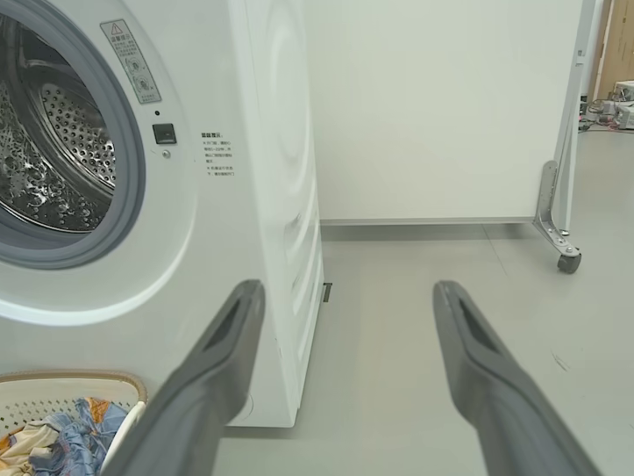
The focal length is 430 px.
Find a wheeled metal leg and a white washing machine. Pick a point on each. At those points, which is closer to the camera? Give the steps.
Wheeled metal leg: pixel (556, 235), depth ≈ 108.4 cm
White washing machine: pixel (61, 80), depth ≈ 71.3 cm
Compare the depths: 71.3 < 108.4
Answer: white washing machine
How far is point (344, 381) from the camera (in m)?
0.771
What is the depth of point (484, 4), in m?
0.891
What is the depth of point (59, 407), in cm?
61.9
